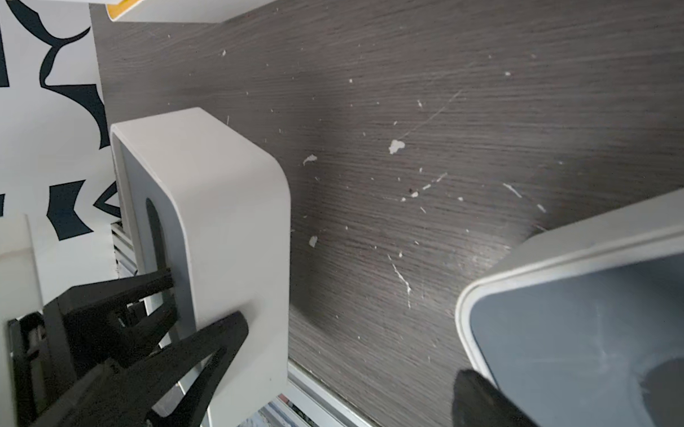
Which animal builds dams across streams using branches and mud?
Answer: The beaver
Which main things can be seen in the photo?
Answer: Black gripper fingers, white and grey box-like objects, a wood-grain surface with pale flecks, a black-and-white pattern
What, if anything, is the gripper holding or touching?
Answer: It is gripping the side of a white box-like object with rounded corners and a grey face.
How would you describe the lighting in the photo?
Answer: Soft and fairly dim, with gentle shadows
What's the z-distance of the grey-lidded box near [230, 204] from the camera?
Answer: Along the camera's viewing axis, the grey-lidded box near [230, 204] is 0.175m out.
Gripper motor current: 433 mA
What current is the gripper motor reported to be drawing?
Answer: 433 mA
